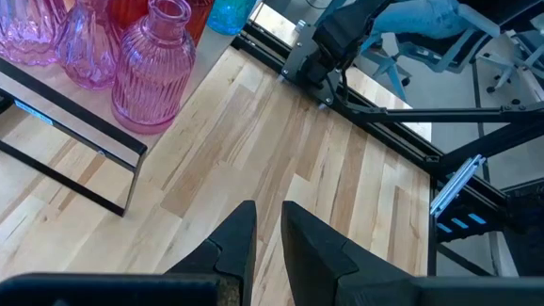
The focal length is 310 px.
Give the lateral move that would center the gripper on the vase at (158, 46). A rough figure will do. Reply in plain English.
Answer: The left/right displacement of the vase at (158, 46) relative to the tool tip is 8 centimetres left.
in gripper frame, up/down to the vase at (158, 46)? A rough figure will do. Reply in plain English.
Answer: The up/down move of the end effector in its own frame that lines it up with the vase at (158, 46) is 6 centimetres up.
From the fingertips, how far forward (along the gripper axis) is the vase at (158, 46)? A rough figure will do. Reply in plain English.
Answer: Ignoring sideways offset, the vase at (158, 46) is ahead of the fingertips along the approach axis by 15 centimetres.
